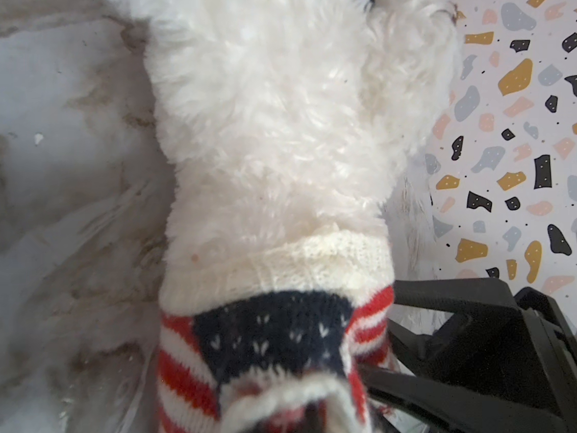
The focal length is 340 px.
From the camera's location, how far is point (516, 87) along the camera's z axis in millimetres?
602

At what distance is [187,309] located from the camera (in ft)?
0.297

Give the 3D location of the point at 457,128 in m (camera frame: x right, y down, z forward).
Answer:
(0.318, -0.154, 0.649)

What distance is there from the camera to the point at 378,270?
119 mm

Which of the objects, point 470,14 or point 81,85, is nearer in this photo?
point 81,85

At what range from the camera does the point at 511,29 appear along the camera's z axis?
60.0 cm

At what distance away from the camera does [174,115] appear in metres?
0.095

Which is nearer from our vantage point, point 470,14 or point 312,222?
point 312,222

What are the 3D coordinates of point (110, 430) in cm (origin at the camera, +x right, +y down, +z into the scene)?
(-6.6, 7.3, 12.8)

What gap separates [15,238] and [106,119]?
5.3 centimetres

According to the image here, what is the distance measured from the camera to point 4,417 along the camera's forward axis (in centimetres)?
10.3

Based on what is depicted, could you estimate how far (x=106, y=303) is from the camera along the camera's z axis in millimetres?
130

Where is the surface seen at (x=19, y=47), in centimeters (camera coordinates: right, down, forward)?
(-9.1, -5.4, 11.2)

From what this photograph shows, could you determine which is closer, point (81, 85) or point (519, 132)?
point (81, 85)

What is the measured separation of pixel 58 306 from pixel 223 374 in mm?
73

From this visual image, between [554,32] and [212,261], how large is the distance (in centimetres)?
72.9

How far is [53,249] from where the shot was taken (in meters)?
0.117

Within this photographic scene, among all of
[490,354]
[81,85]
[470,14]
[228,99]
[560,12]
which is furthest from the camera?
[470,14]

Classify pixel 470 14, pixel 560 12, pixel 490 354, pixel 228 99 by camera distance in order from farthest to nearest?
pixel 470 14 > pixel 560 12 > pixel 490 354 > pixel 228 99

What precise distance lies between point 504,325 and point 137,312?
16.5cm

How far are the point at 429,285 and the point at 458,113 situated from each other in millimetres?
579

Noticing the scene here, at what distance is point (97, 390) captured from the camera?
125 millimetres

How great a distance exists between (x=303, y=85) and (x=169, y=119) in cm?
4.0
